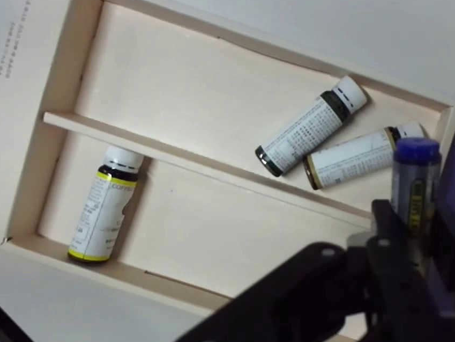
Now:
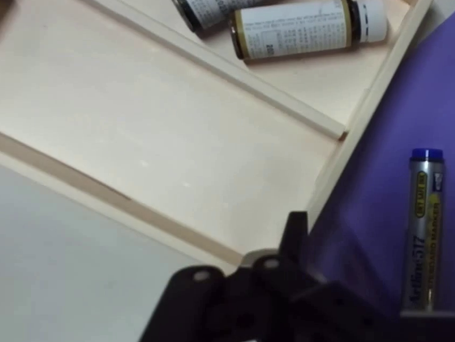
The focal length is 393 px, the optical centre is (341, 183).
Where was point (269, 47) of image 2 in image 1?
[337, 180]
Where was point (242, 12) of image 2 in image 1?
[312, 157]
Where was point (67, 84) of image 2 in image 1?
[194, 230]
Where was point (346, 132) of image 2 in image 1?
hidden
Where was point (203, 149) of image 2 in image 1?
hidden
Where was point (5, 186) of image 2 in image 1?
[167, 310]
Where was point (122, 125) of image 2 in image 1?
[238, 252]
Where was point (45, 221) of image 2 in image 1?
hidden
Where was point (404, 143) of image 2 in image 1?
out of view
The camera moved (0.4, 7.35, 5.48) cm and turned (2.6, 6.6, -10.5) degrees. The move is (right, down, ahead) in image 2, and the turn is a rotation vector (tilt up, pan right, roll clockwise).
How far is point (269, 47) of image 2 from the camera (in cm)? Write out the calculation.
Match in image 1: (337, 180)
Lens distortion: small
Corrected for the turn = (337, 180) rotated by (-2.6, -6.6, 10.5) degrees = (291, 193)
Parallax in y = 193 - 47 = 146 px
Pixels from centre = 193 - 183 = 10 px
Depth = (focal length · move down - pixels from centre · move ahead) / parallax = (393 · 7.35 - 10 · 5.48) / 146 = (2888.55 - 54.8) / 146 = 2833.75 / 146 = 19.4 cm
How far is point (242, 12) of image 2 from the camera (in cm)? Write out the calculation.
Match in image 1: (312, 157)
Lens distortion: small
Corrected for the turn = (312, 157) rotated by (-2.6, -6.6, 10.5) degrees = (270, 165)
Parallax in y = 165 - 12 = 153 px
Pixels from centre = 165 - 183 = -18 px
Depth = (focal length · move down - pixels from centre · move ahead) / parallax = (393 · 7.35 - (-18) · 5.48) / 153 = (2888.55 - (-98.64)) / 153 = 2987.19 / 153 = 19.5 cm
